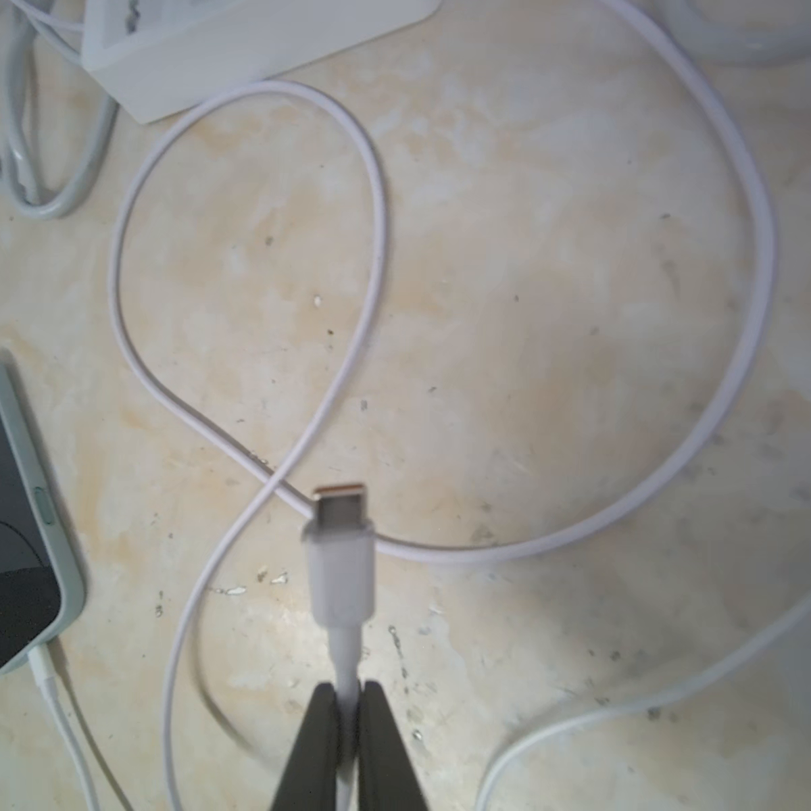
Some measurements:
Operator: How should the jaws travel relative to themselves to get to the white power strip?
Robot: Left: 7.8 cm, up: 13.3 cm, forward: 16.7 cm.
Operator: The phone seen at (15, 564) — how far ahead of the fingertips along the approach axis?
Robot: 10.9 cm.
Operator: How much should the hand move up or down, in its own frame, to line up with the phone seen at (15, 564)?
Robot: Down: 6.8 cm.
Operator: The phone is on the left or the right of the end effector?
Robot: Left.
